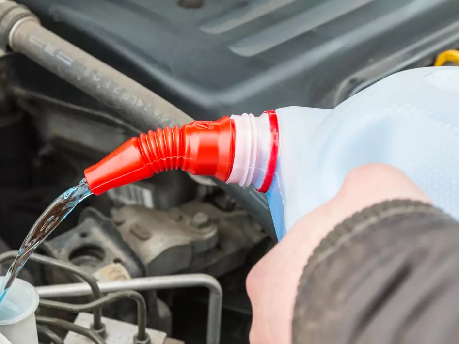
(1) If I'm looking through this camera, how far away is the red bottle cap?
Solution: Approximately 59.6 cm.
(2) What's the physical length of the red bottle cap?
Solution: Approximately 9.5 cm.
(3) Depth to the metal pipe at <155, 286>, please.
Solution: Approximately 81.4 cm.
